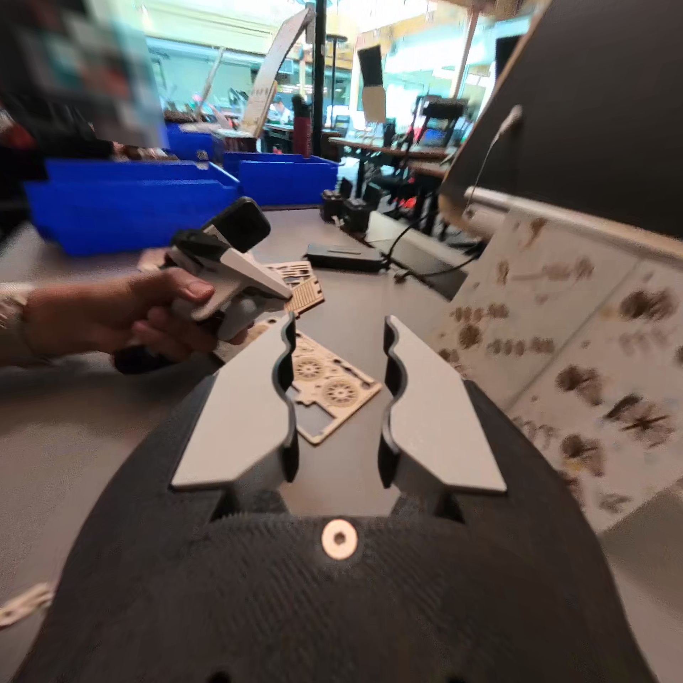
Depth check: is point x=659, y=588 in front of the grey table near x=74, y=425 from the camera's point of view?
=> Yes.
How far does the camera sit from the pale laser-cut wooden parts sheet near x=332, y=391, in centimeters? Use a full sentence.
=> From where the picture was taken, the pale laser-cut wooden parts sheet near x=332, y=391 is about 26.7 cm away.
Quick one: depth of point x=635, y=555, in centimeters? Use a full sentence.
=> The distance between the lens and point x=635, y=555 is 18.3 cm.
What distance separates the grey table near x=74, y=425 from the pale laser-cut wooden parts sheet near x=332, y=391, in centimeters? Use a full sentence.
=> A string stretched from the grey table near x=74, y=425 to the pale laser-cut wooden parts sheet near x=332, y=391 would measure 20.4 cm.
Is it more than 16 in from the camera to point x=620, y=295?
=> No.
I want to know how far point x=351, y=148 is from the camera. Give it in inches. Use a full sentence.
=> The distance between the lens and point x=351, y=148 is 113.6 in.
